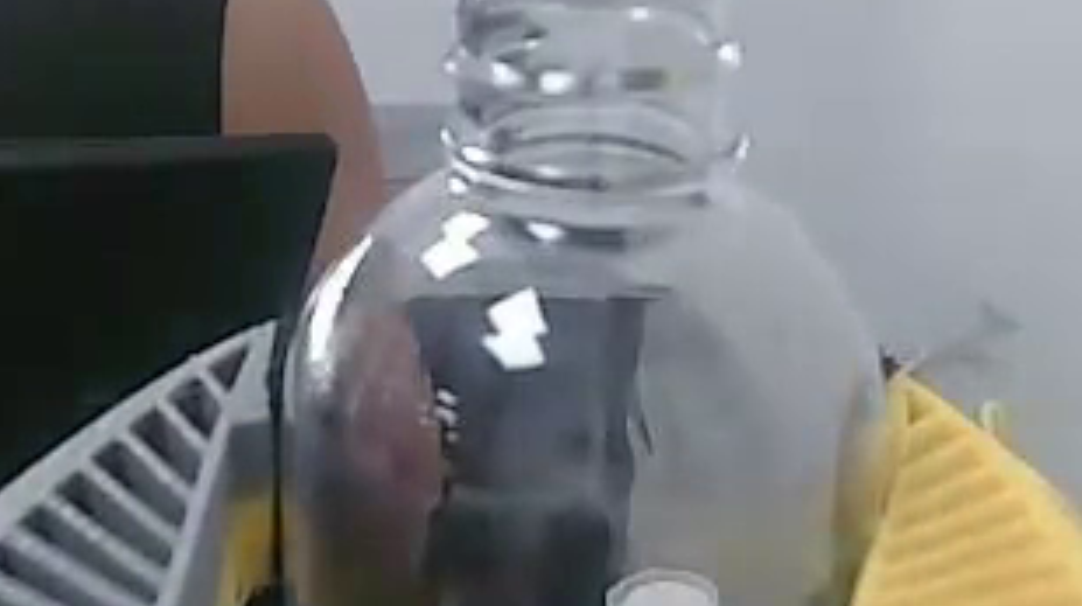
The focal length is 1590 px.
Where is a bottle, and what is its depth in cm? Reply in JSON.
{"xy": [586, 369], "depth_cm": 10.9}
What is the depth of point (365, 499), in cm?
11.4
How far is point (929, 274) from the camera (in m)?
1.75
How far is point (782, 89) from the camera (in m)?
1.97
